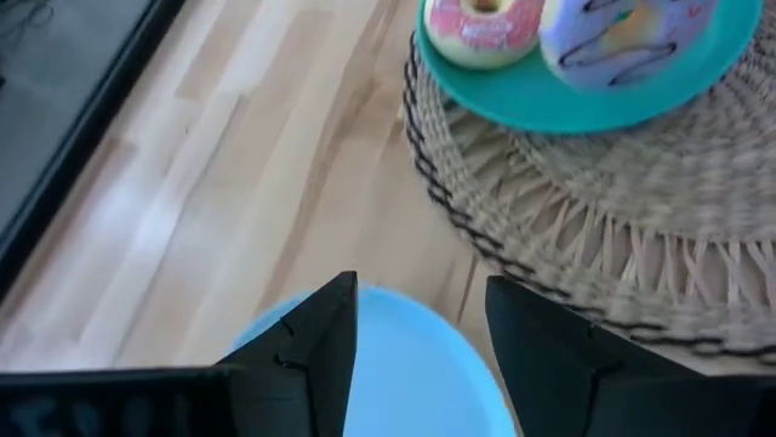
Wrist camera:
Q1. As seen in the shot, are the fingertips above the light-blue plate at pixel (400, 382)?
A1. Yes.

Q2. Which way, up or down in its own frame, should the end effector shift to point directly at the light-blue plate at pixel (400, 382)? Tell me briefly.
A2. The gripper should go down.

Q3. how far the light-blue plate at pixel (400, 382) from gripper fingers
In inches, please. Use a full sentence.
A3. The distance separating the light-blue plate at pixel (400, 382) from the fingertips is 5.7in.

